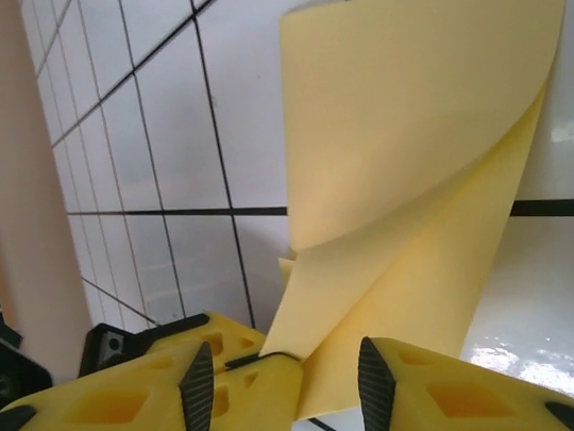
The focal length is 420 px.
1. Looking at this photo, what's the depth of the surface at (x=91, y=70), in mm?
365
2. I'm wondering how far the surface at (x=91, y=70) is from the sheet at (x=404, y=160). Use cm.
33.6
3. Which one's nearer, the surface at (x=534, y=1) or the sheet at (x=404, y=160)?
surface at (x=534, y=1)
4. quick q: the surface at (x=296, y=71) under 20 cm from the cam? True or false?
true
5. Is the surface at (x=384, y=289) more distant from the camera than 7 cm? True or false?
true
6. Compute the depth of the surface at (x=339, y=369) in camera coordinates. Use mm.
158
